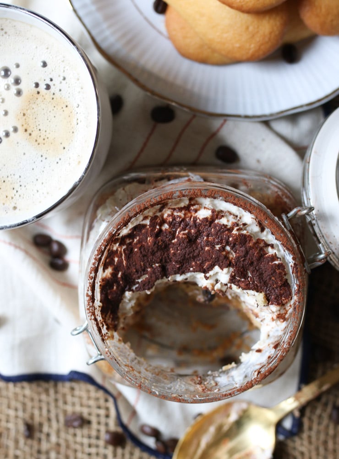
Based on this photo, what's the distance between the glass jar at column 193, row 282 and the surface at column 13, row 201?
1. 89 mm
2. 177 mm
1
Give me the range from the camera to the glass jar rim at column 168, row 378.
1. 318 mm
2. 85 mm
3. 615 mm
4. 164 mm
1
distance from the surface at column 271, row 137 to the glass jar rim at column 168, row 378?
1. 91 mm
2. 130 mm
2
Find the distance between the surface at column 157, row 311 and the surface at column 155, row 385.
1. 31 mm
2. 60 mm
2
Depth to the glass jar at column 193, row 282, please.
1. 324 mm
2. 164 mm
1
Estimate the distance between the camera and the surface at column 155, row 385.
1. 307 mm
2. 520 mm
1
